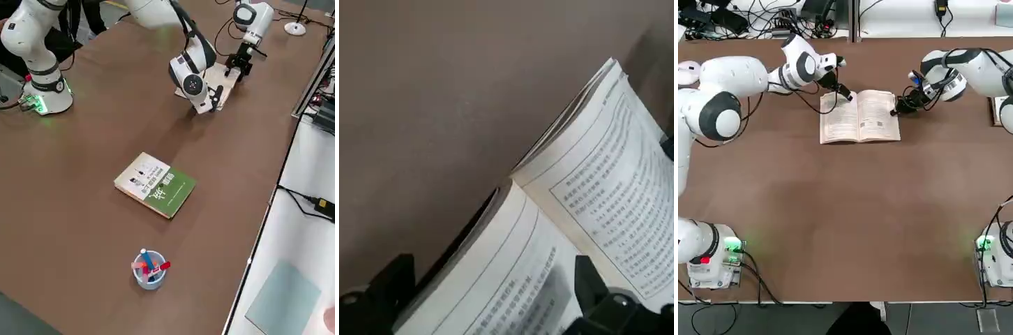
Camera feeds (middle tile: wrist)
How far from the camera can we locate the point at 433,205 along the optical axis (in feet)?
0.52

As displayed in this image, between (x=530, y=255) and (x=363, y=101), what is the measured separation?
0.410 feet

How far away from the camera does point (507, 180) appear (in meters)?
0.18

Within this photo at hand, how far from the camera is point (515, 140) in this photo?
193 mm

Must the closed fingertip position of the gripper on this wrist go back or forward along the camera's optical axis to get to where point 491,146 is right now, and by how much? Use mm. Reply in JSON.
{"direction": "forward", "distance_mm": 28}

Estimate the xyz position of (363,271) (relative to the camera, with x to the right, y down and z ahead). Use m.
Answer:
(-0.073, 0.053, 0.137)

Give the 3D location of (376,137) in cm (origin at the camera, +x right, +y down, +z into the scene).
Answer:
(-7.2, -1.7, 15.1)

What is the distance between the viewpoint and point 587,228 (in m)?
0.18

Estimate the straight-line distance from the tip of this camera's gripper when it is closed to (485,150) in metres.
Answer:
0.07

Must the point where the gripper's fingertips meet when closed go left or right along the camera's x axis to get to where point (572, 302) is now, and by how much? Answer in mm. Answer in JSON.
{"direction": "right", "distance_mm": 43}

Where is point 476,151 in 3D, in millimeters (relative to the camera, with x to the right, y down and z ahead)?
(-19, -10, 178)

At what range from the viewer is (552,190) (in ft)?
0.58

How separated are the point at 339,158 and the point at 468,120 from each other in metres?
0.08

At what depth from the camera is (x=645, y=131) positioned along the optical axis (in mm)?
246

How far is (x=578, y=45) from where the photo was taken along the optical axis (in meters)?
0.24

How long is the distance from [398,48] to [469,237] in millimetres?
121

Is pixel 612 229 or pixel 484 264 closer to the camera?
pixel 484 264

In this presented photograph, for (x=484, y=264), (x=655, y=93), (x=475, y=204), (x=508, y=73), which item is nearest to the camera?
(x=484, y=264)

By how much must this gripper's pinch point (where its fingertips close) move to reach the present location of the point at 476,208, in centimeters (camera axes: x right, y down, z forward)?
(-1.4, -2.7, 1.5)

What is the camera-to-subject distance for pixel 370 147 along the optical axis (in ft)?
0.49

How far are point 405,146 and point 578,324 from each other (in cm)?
12.7

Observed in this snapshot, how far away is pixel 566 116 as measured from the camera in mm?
216

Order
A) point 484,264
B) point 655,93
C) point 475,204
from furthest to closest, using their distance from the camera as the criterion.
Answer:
point 655,93 > point 475,204 > point 484,264

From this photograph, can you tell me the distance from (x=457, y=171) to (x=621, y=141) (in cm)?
12.1

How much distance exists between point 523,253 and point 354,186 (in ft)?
0.31

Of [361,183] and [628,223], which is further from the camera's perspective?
[628,223]

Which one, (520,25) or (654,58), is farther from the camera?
(654,58)
